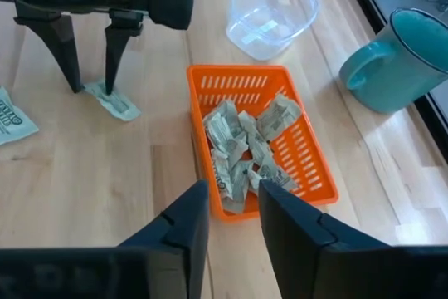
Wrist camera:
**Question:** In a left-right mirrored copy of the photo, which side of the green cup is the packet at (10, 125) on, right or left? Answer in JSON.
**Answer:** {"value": "right"}

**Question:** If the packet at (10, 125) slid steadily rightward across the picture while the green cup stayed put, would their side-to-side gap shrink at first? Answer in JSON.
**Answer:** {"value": "yes"}

